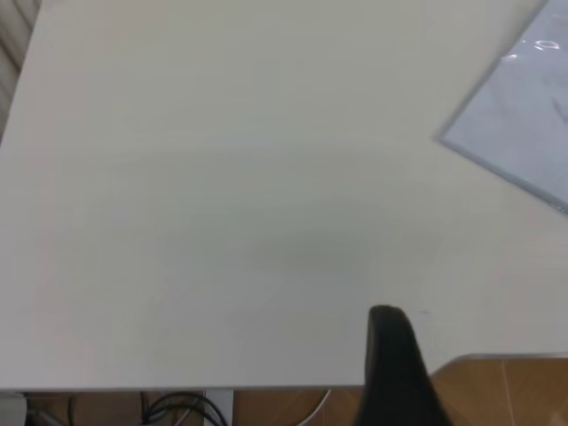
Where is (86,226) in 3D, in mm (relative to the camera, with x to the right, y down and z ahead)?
(-192, 7, 517)

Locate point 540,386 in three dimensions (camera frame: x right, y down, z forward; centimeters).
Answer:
(60.5, 40.5, 132.9)

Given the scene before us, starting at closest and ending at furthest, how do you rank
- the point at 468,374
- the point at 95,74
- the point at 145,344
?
the point at 145,344
the point at 95,74
the point at 468,374

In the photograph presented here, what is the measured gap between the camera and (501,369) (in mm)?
1352

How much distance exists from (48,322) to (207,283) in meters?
0.14

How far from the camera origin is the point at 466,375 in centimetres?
134.8

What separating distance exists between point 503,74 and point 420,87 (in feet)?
0.29

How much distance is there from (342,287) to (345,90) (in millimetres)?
219

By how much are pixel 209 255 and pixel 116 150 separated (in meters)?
0.15

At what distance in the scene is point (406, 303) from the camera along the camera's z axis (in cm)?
47.8

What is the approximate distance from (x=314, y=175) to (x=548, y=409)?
3.558 feet

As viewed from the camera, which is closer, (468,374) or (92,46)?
(92,46)

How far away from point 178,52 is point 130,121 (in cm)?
10.0

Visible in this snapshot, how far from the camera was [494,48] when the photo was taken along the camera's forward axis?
0.58 metres

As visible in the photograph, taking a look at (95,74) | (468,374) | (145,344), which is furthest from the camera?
(468,374)

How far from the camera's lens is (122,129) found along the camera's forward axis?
566 mm

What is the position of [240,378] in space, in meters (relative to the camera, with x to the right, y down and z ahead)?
(-0.041, 0.132, 0.453)

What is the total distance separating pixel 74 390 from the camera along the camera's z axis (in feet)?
1.48

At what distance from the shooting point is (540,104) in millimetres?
560

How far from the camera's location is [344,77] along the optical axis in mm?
586

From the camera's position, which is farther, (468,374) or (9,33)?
(468,374)

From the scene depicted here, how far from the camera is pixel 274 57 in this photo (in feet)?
1.97
